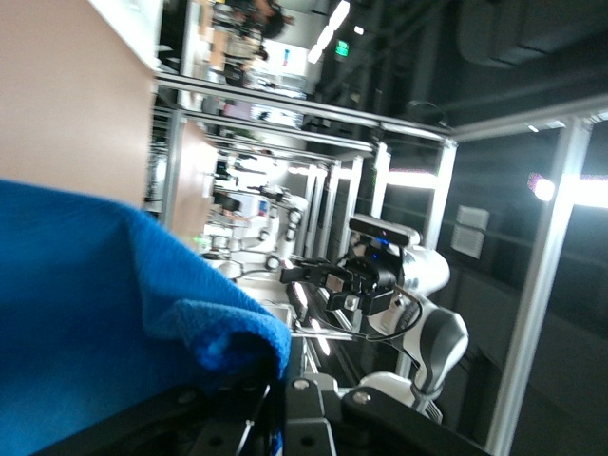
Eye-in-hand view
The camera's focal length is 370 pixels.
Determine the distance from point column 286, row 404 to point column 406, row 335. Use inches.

20.2

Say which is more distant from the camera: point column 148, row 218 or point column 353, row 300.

point column 353, row 300

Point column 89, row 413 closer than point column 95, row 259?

Yes.

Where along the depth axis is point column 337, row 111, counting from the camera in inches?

50.4

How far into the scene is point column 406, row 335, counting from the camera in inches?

22.8

